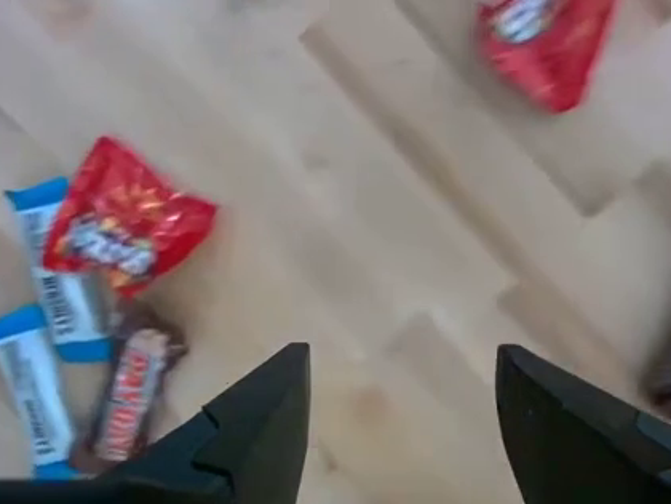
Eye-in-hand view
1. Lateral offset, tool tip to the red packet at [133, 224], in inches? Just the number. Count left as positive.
4.7
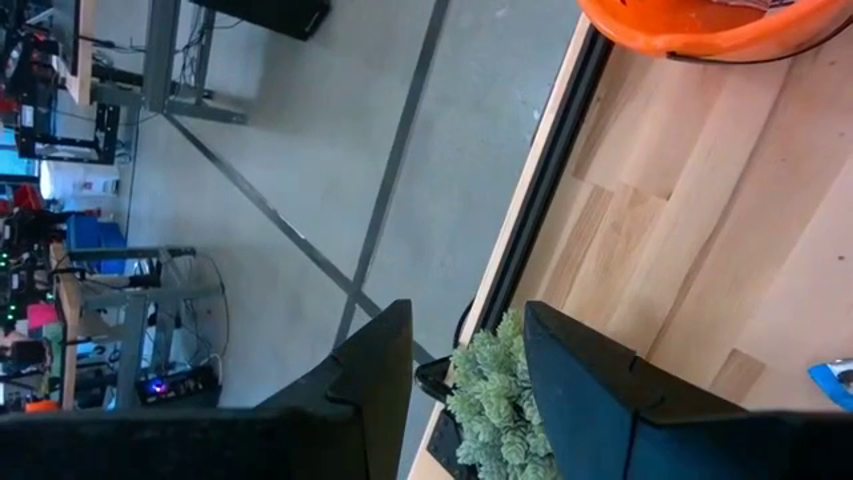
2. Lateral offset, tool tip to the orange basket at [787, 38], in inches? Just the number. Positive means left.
-6.4
